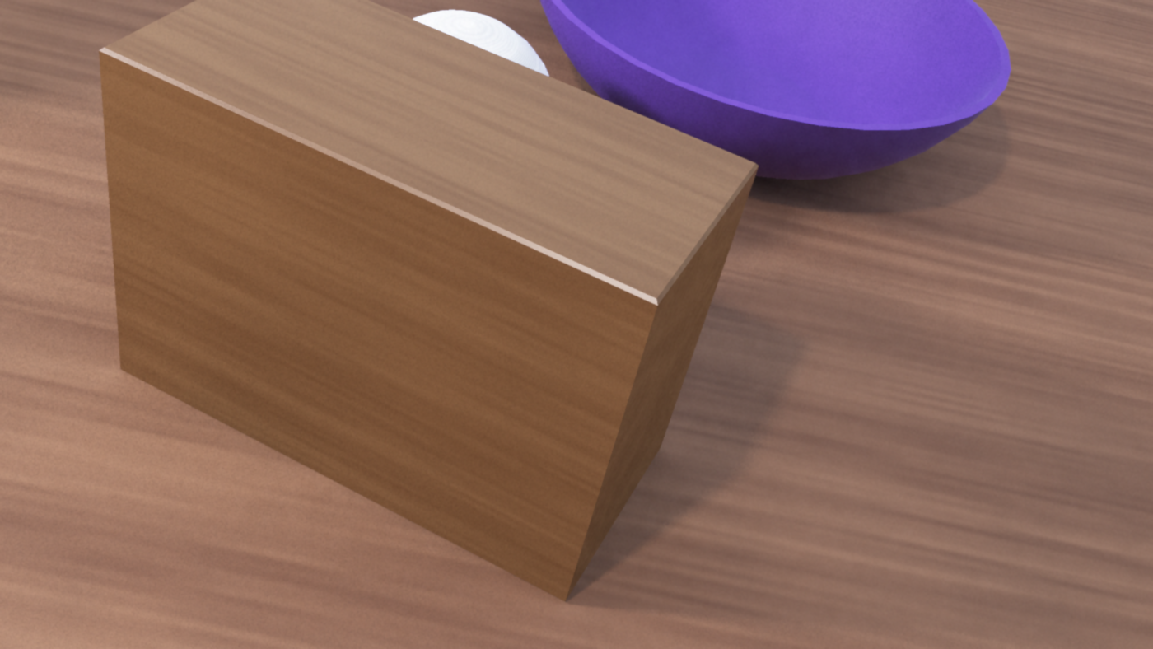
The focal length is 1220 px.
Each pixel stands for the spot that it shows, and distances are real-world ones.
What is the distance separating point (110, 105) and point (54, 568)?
9.2cm

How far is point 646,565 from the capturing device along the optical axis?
0.888 feet

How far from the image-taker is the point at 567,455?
0.234 meters

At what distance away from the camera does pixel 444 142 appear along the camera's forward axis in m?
0.227

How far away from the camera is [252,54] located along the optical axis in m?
0.237

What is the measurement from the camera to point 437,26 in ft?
1.049

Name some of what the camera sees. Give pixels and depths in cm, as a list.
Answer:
- bowl [792,73]: 45.1 cm

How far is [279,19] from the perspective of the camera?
24.9cm

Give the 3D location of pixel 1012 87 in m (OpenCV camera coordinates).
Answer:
(0.175, -0.095, 0.488)

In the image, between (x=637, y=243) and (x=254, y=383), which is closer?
(x=637, y=243)

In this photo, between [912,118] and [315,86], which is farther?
[912,118]

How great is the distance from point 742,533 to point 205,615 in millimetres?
120

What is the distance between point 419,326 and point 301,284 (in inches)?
1.05

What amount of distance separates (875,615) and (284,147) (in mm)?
162

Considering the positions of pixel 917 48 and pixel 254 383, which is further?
pixel 917 48

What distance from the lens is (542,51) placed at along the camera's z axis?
436 millimetres

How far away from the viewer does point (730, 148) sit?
35.8 cm

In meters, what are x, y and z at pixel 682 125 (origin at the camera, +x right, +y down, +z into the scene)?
(0.031, -0.058, 0.356)
